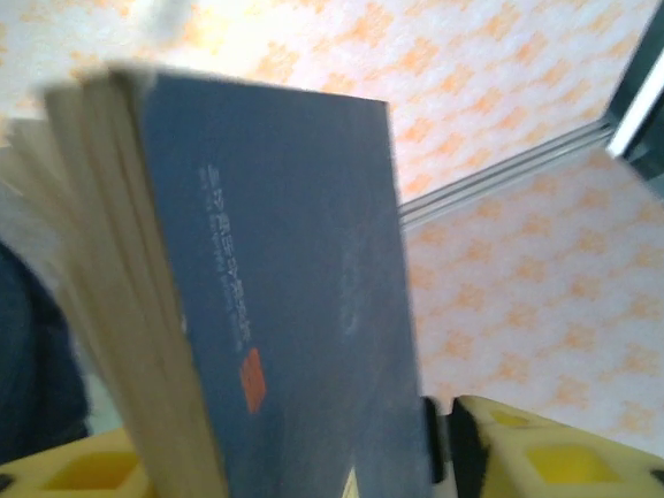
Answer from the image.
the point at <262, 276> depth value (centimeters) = 7
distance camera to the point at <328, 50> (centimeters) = 54
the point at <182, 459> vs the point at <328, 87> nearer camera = point at <182, 459>
